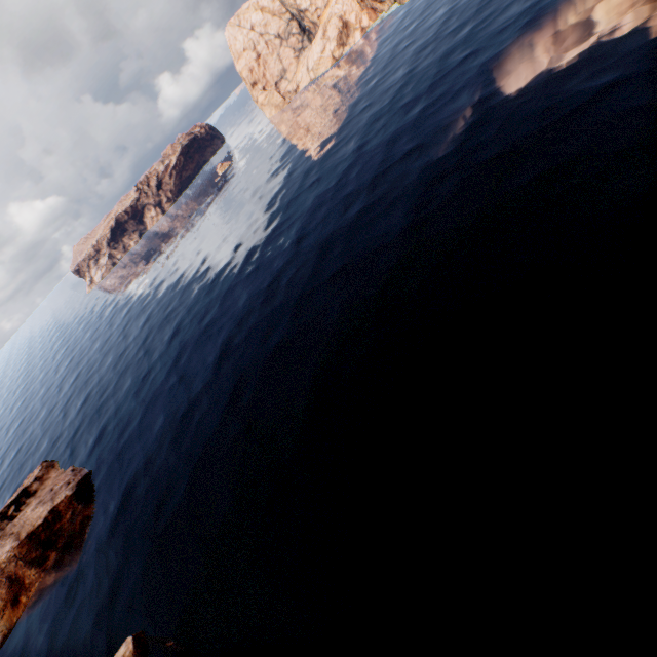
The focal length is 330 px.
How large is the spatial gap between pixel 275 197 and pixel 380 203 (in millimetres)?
32748

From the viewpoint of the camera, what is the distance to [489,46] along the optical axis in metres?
45.6

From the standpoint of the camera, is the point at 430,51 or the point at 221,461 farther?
the point at 430,51

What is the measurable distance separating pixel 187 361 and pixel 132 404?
497 inches

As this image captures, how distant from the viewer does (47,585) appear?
37.5 metres

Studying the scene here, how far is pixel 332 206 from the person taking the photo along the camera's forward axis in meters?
47.6

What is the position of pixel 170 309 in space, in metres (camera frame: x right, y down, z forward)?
(-31.90, -3.84, 66.50)

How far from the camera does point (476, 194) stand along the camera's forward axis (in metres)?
30.3

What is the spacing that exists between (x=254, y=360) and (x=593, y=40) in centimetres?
4754

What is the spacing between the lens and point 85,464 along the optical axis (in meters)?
49.6

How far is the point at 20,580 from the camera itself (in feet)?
126

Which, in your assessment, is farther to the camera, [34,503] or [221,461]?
[34,503]

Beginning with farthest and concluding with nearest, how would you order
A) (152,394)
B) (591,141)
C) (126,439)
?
(152,394)
(126,439)
(591,141)

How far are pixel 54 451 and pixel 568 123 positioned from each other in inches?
3500

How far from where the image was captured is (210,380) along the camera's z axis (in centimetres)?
4088

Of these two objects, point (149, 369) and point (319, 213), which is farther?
point (149, 369)

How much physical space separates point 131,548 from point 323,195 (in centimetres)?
5014

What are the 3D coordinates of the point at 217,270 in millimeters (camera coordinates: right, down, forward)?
(-21234, -11057, 62625)

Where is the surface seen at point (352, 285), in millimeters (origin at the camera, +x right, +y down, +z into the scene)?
(2501, -4417, 34062)

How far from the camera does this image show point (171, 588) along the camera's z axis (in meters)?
26.3

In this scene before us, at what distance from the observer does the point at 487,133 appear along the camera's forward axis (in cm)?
3459

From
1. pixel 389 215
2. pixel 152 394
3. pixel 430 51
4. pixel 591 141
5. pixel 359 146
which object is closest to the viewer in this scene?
pixel 591 141

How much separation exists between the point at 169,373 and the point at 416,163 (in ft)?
147
